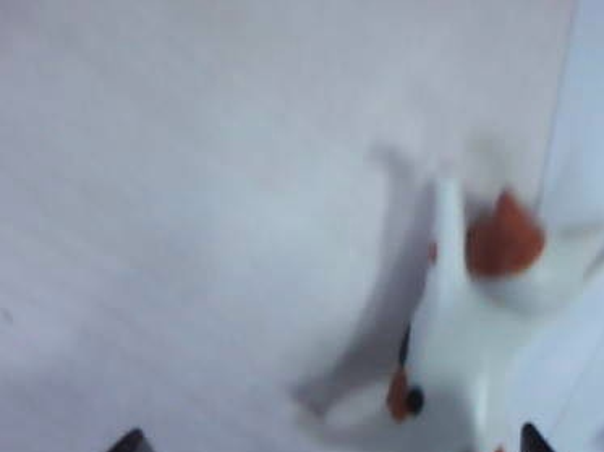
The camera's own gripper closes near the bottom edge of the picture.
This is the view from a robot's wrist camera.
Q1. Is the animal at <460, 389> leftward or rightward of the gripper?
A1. Right.

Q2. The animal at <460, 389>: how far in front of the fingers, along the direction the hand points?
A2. Around 1.8 centimeters.

